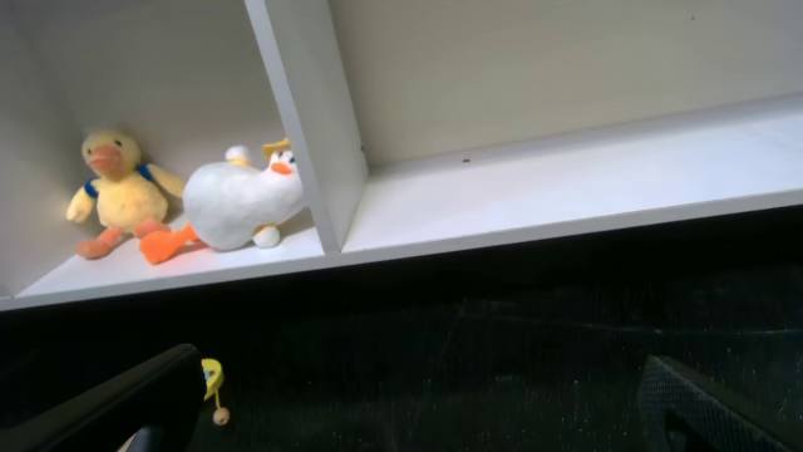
To aim the arm at the white divider near column 291, row 23, jog it 8.2 cm left and 6.8 cm up.
The white duck plush near column 244, row 200 is positioned to the gripper's left.
Compared with the fingertips, the yellow duck near column 132, row 202 sits off to the side by 28.8 cm left.
For the fingertips to be even with the white divider near column 291, row 23, the arm must advance 25.6 cm.
